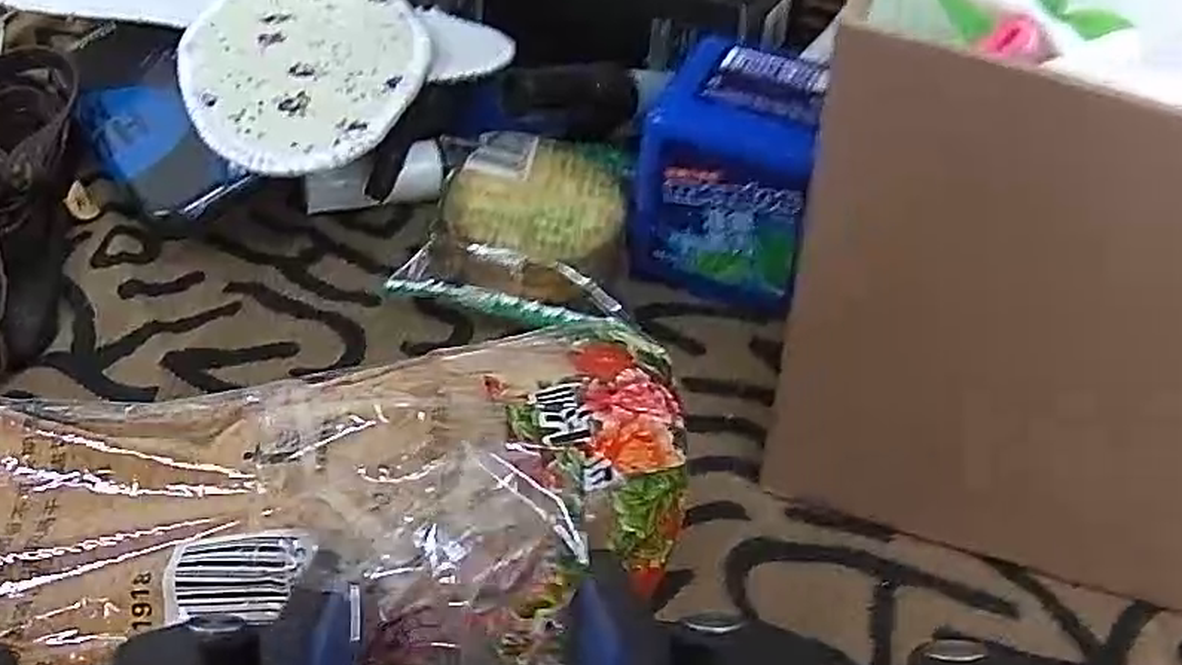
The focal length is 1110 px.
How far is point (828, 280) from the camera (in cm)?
20.6
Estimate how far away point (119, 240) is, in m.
0.306
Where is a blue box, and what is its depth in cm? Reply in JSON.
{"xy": [730, 134], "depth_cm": 26.8}
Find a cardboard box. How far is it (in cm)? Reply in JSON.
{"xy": [1118, 342], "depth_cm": 18.0}
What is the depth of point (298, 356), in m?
0.271
